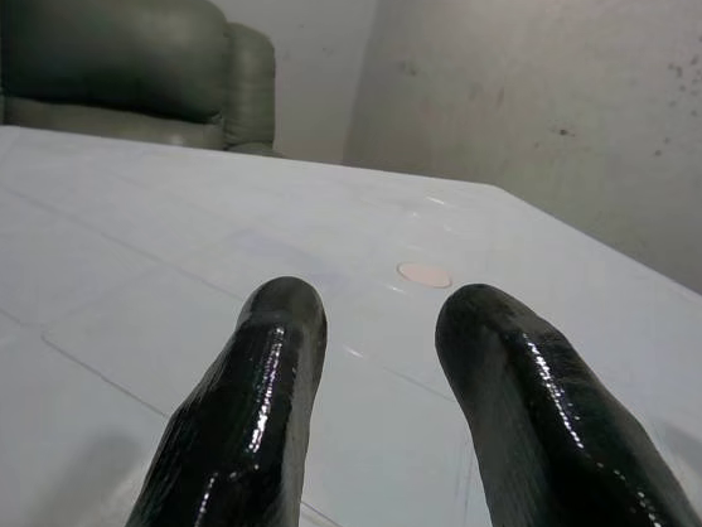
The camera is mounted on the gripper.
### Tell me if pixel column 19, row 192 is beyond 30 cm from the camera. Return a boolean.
True

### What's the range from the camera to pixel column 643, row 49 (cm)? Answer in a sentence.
Judging by eye, pixel column 643, row 49 is 91.7 cm from the camera.

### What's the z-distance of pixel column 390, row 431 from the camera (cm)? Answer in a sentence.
The camera sees pixel column 390, row 431 at a depth of 25.3 cm.

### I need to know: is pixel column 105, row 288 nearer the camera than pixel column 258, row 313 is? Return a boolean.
False

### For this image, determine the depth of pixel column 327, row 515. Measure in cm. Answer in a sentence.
In this image, the depth of pixel column 327, row 515 is roughly 20.1 cm.

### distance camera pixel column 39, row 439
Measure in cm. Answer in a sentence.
Pixel column 39, row 439 lies at roughly 20.7 cm from the camera.

